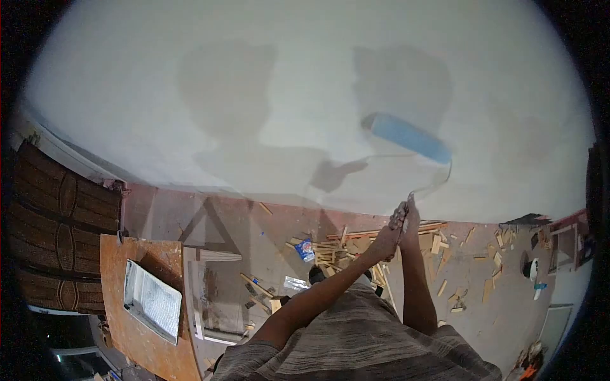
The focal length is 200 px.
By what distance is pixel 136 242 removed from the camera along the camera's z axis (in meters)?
0.671

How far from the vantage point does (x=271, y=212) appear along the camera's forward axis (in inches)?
59.62

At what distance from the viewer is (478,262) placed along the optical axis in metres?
1.373

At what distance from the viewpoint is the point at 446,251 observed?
53.50 inches

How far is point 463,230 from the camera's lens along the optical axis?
1.415 meters

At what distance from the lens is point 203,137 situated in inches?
26.23

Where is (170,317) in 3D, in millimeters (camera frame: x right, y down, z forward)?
(-550, 518, 528)

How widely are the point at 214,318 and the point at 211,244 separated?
65.3cm

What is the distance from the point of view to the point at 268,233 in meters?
1.483

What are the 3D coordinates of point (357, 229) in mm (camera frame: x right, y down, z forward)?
(419, 294, 1468)

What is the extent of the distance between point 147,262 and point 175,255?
19.1 cm

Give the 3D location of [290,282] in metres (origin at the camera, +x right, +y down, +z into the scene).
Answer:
(-0.105, 0.690, 1.360)

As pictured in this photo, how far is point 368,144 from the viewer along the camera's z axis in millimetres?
562

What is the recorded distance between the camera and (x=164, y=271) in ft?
2.005
